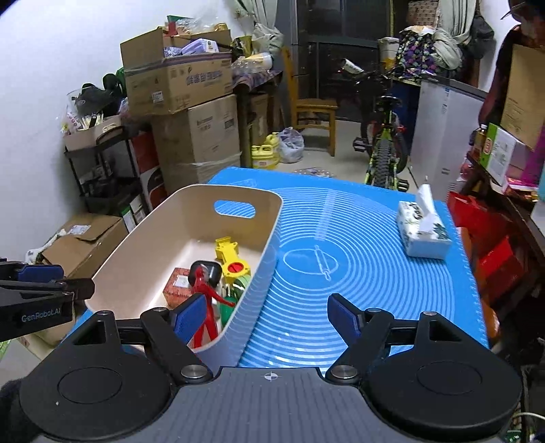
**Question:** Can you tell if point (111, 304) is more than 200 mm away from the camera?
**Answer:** Yep

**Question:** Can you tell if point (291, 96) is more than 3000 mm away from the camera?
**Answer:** Nope

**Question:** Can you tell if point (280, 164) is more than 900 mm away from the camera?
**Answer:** Yep

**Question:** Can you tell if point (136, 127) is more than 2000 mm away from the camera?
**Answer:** Nope

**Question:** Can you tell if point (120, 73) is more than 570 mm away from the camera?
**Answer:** Yep

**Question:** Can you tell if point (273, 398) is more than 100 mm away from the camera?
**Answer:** Nope

